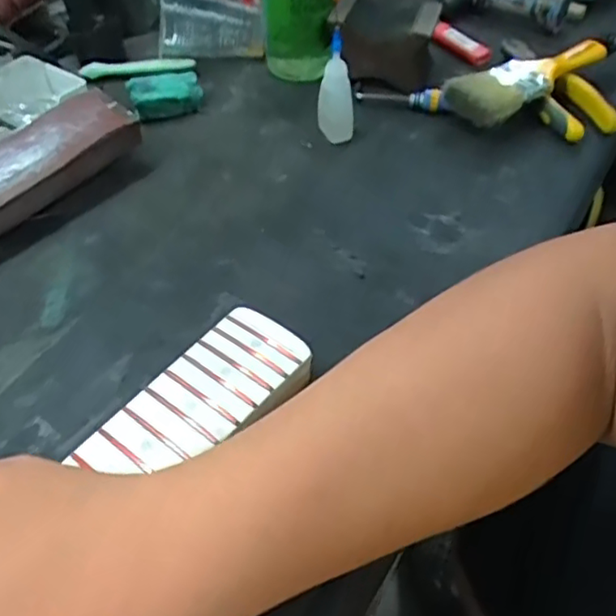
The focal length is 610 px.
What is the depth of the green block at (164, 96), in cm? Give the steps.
Endpoints: (130, 101), (203, 90)
Physical size ≈ 6.3 cm
Apparent size = √((203 - 130)² + (101 - 90)²) = 74 px
Depth = focal length × physical size / apparent size = 610 × 6.3 / 74 = 51.9 cm
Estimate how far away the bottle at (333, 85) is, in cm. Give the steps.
Endpoints: (335, 27), (335, 144)
Physical size ≈ 9.4 cm
Apparent size = 144 - 27 = 117 px
Depth = focal length × physical size / apparent size = 610 × 9.4 / 117 = 49.0 cm
